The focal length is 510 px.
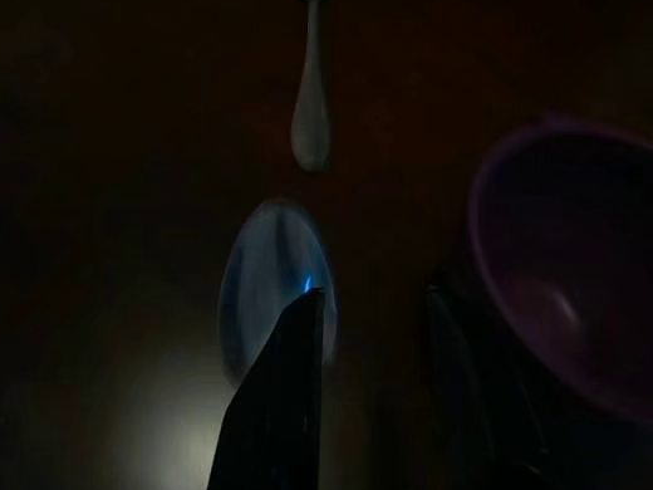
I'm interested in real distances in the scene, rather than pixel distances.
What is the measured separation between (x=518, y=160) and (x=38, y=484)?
193 millimetres

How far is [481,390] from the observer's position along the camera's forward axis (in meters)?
0.076

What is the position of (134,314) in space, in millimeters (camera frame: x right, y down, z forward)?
(-72, 26, 189)

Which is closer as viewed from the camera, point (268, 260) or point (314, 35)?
point (268, 260)

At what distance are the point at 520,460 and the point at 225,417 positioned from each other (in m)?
0.042

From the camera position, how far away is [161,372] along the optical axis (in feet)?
0.594

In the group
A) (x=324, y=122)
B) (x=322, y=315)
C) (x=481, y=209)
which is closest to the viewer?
(x=322, y=315)

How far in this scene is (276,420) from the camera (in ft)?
0.230

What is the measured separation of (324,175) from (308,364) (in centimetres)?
15.8

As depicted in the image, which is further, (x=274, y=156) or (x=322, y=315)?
(x=274, y=156)

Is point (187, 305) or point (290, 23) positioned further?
point (290, 23)

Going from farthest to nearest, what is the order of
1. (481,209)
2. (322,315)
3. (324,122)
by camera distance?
(324,122) > (481,209) > (322,315)

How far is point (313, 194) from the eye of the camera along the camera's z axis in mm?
224

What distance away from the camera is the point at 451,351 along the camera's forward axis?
3.51 inches

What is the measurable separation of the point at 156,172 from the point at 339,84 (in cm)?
10.4

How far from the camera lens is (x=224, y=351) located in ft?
0.607

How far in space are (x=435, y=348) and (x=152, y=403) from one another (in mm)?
118

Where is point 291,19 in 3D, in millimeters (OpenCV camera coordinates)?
(-20, -127, 282)

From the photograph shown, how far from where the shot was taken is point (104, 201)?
0.211 meters

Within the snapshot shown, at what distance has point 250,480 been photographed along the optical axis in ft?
0.207

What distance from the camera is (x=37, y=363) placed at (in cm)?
17.8

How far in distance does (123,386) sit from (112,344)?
0.63 inches

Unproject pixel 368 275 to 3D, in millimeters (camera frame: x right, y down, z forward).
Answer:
(17, 12, 207)
